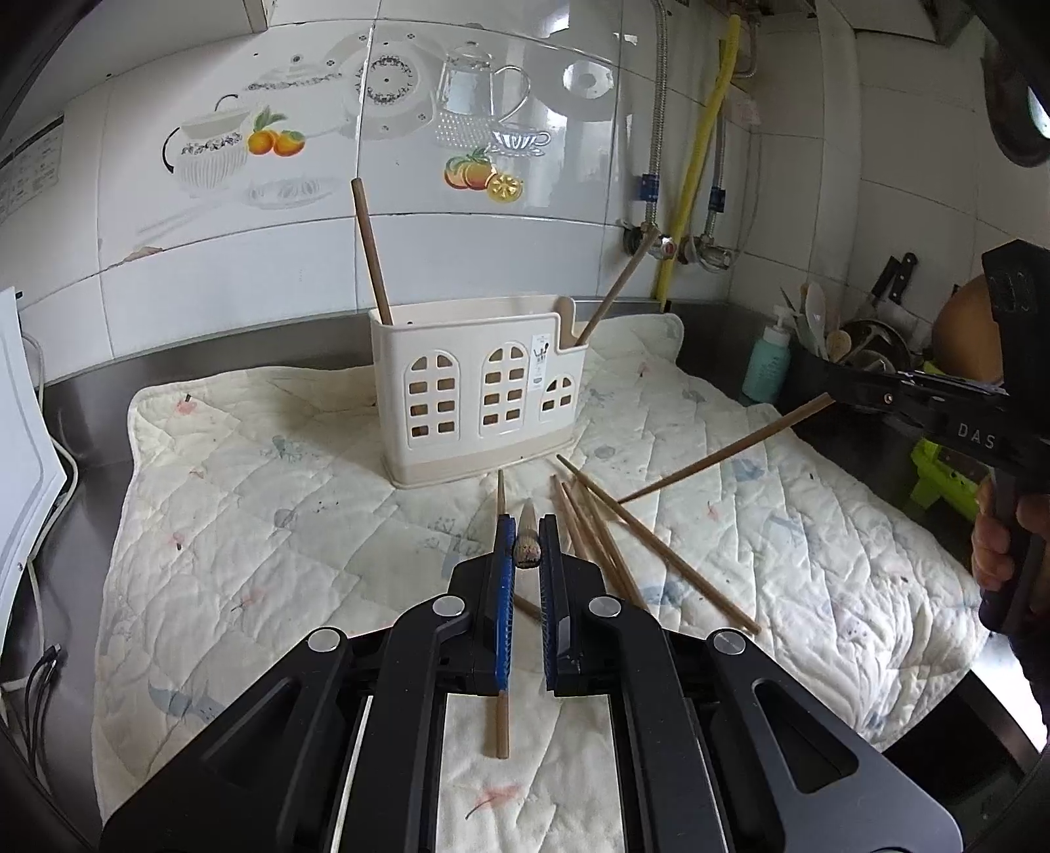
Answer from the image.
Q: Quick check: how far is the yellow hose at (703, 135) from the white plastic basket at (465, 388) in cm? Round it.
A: about 50 cm
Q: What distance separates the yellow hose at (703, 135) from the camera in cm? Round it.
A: about 43 cm
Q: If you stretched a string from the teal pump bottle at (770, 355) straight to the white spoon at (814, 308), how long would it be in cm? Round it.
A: about 11 cm
